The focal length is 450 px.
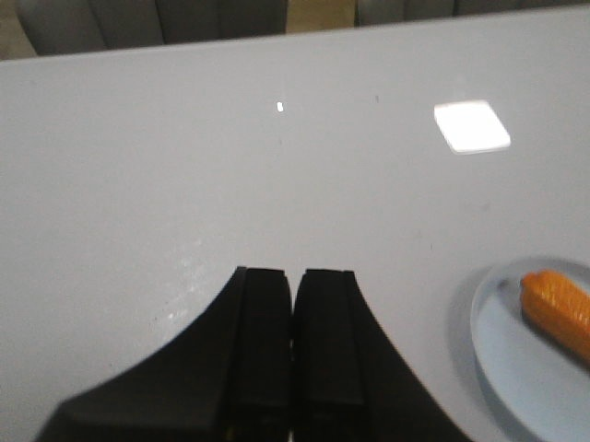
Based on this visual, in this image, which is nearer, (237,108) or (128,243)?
(128,243)

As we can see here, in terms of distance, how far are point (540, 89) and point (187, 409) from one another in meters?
0.758

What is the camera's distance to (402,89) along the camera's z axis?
0.686m

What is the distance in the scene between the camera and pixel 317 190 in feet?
1.787

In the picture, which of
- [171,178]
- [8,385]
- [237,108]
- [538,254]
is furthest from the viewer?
[237,108]

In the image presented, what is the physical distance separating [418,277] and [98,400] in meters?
0.429

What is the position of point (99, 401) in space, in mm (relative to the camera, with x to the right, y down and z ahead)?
(-28, 29, 66)

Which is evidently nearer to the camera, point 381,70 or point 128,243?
point 128,243

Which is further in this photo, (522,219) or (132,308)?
(522,219)

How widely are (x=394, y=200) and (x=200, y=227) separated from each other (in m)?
0.227

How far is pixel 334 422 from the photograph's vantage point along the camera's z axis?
0.072 meters

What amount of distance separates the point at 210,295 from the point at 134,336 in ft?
0.255

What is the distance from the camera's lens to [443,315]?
435mm

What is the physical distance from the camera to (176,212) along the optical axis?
1.704 feet

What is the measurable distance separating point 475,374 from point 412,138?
31.8 cm

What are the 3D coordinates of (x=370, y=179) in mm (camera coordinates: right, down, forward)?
(92, -27, 559)

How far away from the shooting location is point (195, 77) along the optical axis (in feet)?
2.303

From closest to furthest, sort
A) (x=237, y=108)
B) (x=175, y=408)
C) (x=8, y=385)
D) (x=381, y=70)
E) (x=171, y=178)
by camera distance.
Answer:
1. (x=175, y=408)
2. (x=8, y=385)
3. (x=171, y=178)
4. (x=237, y=108)
5. (x=381, y=70)

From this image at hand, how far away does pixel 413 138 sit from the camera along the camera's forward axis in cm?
61.2

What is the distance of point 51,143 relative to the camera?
597mm

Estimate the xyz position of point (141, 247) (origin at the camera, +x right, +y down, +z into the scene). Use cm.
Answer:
(-16.5, 5.0, 48.6)

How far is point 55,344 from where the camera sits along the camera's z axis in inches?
16.26

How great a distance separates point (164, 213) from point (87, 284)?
111 mm
